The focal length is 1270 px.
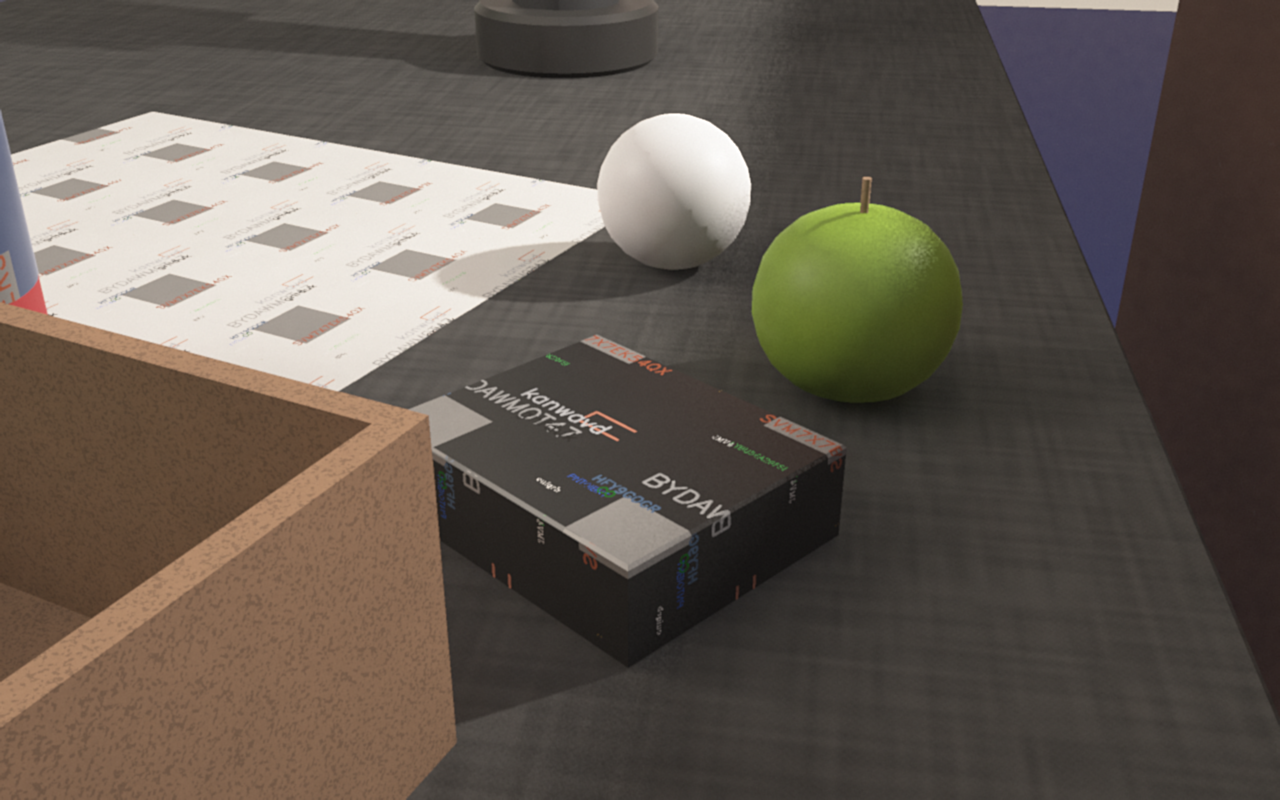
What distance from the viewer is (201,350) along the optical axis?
416 millimetres

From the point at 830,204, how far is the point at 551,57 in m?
0.255

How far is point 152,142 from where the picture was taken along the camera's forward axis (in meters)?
0.624

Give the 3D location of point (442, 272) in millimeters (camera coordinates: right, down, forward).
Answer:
(-74, -48, 476)

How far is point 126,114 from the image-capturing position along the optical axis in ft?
2.198

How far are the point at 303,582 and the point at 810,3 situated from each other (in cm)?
83.6

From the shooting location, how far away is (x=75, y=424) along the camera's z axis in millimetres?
257

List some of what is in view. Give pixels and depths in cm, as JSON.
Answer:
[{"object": "ball", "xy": [673, 191], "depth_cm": 44.3}, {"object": "box", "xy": [626, 491], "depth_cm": 28.9}]

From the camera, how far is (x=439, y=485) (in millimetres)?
309

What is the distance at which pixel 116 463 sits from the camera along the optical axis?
0.842ft

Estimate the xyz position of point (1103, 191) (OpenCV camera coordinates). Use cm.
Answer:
(101.2, -45.5, 277.2)

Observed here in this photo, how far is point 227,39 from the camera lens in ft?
2.730

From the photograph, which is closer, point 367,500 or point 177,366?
point 367,500

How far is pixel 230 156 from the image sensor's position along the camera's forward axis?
0.604m

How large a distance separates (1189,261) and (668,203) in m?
0.970

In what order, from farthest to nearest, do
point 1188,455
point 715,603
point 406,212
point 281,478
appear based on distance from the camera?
point 1188,455
point 406,212
point 715,603
point 281,478

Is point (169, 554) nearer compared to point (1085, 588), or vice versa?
point (169, 554)

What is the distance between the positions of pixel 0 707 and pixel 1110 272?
241.5 centimetres
